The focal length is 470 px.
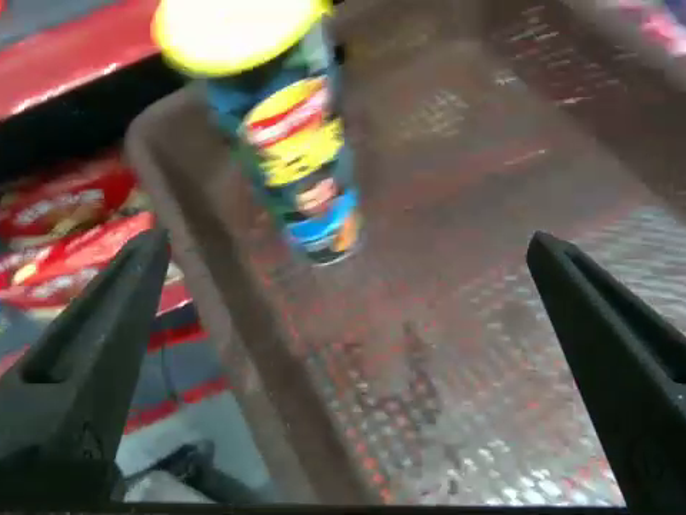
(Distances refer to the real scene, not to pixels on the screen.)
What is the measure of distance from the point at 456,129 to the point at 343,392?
0.840 feet

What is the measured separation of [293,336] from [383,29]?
0.28m

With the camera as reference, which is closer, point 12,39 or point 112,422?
point 112,422

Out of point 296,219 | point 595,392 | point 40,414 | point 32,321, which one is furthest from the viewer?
point 32,321

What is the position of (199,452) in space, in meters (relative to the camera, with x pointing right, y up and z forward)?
(-0.334, -0.453, 1.069)

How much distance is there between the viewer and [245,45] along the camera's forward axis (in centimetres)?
18.7

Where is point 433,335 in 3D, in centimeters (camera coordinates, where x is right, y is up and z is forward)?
(6.8, -5.9, 36.1)

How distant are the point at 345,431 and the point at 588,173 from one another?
0.29 metres

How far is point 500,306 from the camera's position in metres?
0.36

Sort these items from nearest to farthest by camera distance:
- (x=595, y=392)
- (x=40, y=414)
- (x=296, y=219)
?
(x=40, y=414) → (x=595, y=392) → (x=296, y=219)

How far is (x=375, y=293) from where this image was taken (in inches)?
14.99

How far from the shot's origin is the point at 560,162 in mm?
406

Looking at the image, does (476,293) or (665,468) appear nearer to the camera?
(665,468)

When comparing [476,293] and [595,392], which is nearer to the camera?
[595,392]

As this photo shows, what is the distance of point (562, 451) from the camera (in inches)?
12.55

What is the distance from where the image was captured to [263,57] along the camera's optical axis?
0.614ft

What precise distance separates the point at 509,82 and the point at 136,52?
333 millimetres

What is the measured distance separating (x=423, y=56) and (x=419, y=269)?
22.2 centimetres

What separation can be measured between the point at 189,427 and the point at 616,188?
3.336ft

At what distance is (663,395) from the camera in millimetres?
77

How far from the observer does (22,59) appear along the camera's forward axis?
0.35m

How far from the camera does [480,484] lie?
318 millimetres

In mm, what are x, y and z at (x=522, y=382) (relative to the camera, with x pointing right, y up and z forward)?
(127, -89, 339)
